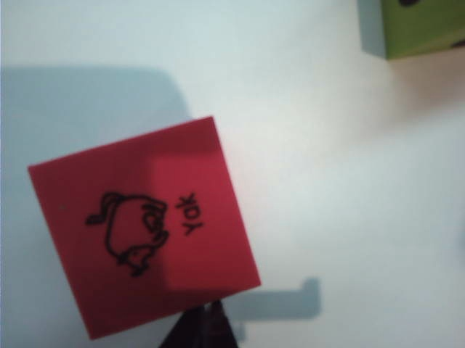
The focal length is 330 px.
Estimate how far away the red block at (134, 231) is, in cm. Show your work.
Actual size ≈ 4.7 cm
Endpoints: (59, 253), (236, 202)
Size in the image = √((236 − 59)² + (253 − 202)²) = 184 px
Depth = focal length × actual size / size in the image = 330 × 4.7 / 184 = 8.4 cm
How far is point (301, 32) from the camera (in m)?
0.134
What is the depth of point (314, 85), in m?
0.138
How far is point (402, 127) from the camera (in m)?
0.143
